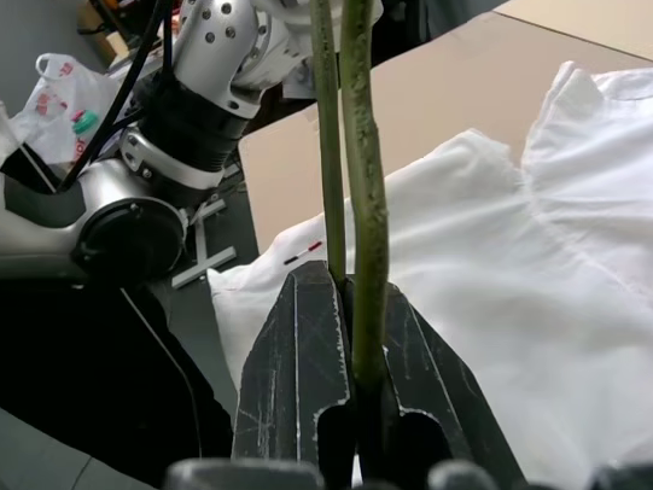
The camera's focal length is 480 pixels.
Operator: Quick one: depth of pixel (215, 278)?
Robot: The depth is 41 cm.
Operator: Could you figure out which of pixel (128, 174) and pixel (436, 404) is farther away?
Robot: My answer is pixel (128, 174).
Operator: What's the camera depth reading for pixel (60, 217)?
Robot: It's about 26 cm away.
